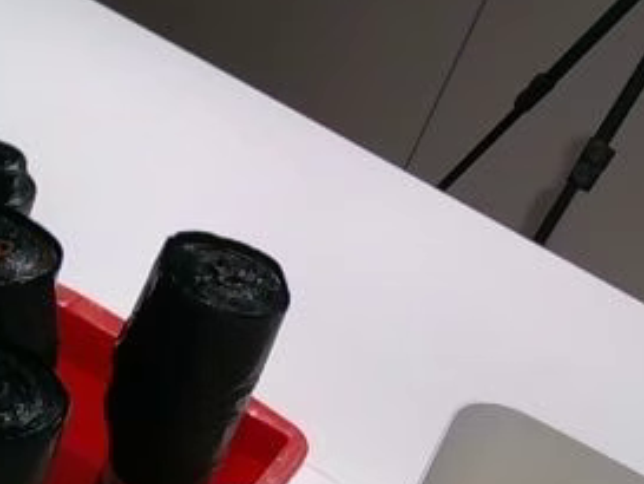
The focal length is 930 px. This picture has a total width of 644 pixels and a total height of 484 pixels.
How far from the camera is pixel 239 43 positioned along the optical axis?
10.414 ft

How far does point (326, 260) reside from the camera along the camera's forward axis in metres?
0.764

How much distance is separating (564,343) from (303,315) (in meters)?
0.269

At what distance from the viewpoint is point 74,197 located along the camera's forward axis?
0.701 m

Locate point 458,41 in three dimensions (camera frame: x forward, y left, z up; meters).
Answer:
(2.914, -0.432, 0.628)

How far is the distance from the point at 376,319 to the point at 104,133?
289 millimetres

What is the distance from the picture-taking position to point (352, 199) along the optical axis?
0.881 metres

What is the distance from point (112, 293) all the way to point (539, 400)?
0.336 metres

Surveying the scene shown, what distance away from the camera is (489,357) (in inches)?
29.06

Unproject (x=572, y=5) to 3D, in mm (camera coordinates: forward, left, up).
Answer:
(2734, -744, 700)

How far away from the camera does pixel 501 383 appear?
2.337ft

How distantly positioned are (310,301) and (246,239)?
0.083 m

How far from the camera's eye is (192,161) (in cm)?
82.3

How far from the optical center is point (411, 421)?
61.8cm

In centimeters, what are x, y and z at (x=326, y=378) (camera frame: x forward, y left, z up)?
(62.3, -0.4, -9.2)

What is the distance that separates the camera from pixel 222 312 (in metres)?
0.296
